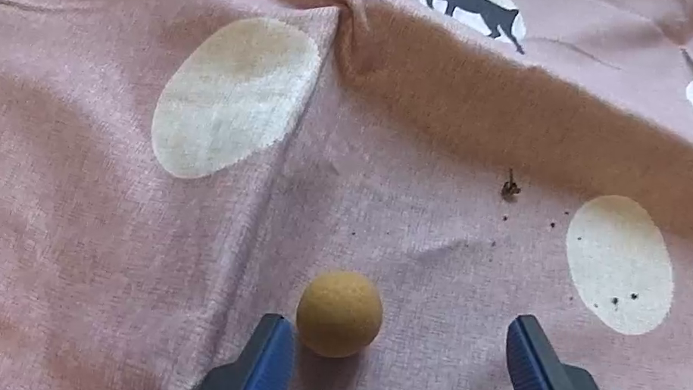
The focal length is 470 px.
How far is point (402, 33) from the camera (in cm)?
18.2
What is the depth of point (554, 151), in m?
0.206
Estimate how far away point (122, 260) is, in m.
0.123
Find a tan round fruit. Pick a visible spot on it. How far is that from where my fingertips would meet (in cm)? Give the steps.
Where the fingertips would meet: at (406, 329), depth ~ 13.1 cm
Tan round fruit: at (340, 302), depth ~ 13.1 cm
Forward = object depth - fingertip depth = 13.1 - 13.1 = 0.0 cm
Right of the fingertips ~ -1.9 cm
Down from the fingertips ~ -0.8 cm
Distance = sqrt(forward**2 + right**2 + down**2) = sqrt(0.0**2 + (-1.9)**2 + (-0.8)**2) = 2.1 cm
